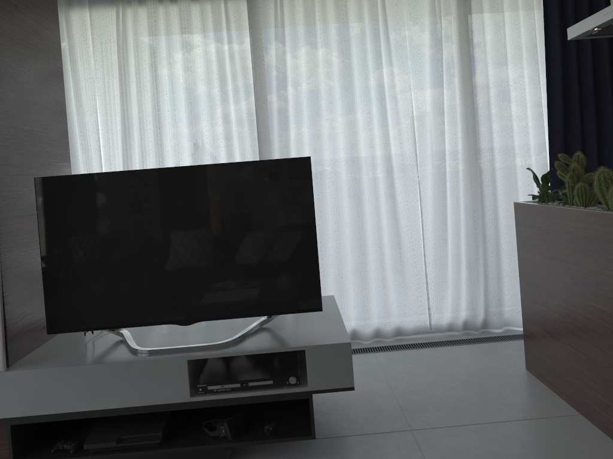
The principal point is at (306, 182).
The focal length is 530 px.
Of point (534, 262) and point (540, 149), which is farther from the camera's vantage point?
point (540, 149)

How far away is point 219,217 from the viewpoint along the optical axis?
237cm

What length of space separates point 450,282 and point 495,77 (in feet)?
4.91

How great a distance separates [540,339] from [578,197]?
87 cm

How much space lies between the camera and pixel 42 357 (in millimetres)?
2299

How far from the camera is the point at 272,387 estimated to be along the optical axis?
2.21 m

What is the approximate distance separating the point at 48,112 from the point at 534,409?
285 centimetres

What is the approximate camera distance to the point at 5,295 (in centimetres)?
221

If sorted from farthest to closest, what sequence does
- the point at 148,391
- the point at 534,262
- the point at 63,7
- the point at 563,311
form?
the point at 63,7 → the point at 534,262 → the point at 563,311 → the point at 148,391

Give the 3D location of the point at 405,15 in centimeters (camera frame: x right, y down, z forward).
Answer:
(70, -118, 374)

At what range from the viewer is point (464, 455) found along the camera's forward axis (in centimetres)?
219

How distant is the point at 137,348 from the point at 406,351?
1.88 metres

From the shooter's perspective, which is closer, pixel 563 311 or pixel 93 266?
pixel 93 266

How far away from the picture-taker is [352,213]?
3.73 metres

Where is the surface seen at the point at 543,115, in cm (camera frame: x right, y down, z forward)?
(166, -47, 371)

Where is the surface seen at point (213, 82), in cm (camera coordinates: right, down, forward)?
(-65, -70, 372)

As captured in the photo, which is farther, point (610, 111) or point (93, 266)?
point (610, 111)

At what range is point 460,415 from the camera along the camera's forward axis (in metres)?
2.53

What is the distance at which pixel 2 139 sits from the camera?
229 cm

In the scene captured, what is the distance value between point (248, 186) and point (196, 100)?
1533mm

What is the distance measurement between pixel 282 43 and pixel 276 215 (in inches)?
66.0

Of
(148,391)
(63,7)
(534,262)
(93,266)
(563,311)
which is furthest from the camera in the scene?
(63,7)

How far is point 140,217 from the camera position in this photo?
236 cm
